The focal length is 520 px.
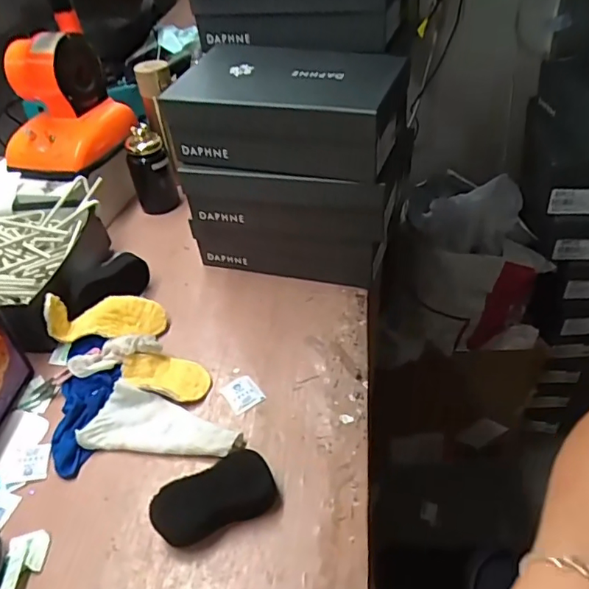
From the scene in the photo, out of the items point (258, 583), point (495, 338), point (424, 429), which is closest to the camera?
point (258, 583)

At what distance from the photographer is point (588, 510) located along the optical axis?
284 millimetres

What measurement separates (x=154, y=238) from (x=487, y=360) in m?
0.698

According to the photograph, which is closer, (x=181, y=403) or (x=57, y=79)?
(x=181, y=403)

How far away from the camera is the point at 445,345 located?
1066 mm

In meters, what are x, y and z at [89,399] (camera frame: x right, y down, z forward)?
(-0.263, 0.135, 0.669)

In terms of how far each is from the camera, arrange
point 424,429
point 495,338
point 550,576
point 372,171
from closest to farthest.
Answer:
point 550,576
point 372,171
point 495,338
point 424,429

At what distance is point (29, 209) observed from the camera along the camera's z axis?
893mm

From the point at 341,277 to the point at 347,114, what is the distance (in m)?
0.267

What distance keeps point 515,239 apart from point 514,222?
40mm

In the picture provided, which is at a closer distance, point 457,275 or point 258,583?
point 258,583

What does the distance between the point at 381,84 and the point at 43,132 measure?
0.582 m

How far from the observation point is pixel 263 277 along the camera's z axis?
835 mm

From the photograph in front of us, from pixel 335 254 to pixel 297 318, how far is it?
0.109 meters

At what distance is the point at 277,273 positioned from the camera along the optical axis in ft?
2.733

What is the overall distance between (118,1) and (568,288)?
1057 millimetres

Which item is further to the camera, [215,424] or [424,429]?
[424,429]

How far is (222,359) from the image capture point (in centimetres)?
72.6

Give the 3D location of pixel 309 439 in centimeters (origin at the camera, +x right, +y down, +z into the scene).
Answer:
(1.8, 17.2, 61.8)

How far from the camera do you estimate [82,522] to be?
56.3 cm

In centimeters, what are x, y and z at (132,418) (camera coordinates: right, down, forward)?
(-20.2, 15.5, 65.2)

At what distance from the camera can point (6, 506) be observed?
0.584 metres

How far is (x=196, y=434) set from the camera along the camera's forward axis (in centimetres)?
61.6
